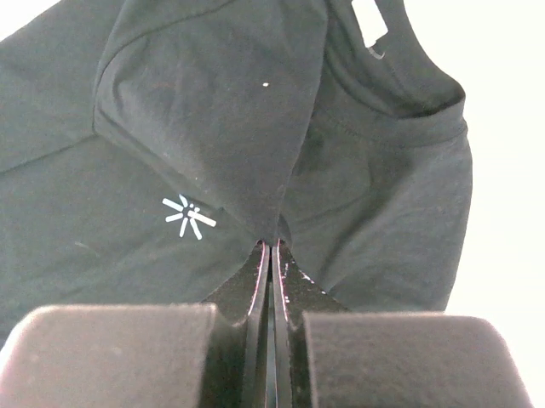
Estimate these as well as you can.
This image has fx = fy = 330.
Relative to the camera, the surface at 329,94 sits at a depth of 0.247m.
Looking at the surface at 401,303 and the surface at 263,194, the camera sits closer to the surface at 263,194.
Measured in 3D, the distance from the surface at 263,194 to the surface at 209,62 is 0.110m.
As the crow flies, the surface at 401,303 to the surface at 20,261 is 0.416m.
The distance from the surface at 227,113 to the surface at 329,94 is 0.078m.
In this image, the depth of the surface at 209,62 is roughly 0.252m.
